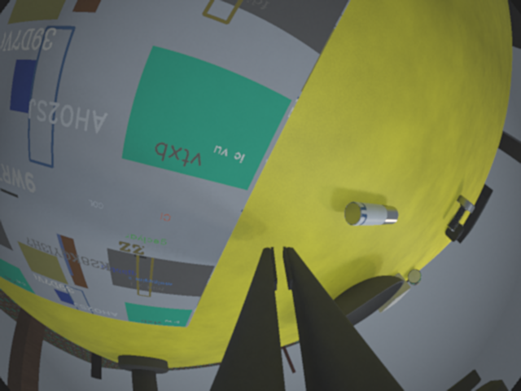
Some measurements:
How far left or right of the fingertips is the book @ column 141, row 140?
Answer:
Maybe 1.7 in to the left.
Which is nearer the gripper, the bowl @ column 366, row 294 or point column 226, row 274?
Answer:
Point column 226, row 274 is the closer one.
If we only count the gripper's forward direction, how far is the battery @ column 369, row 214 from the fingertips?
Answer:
0.3 in more.
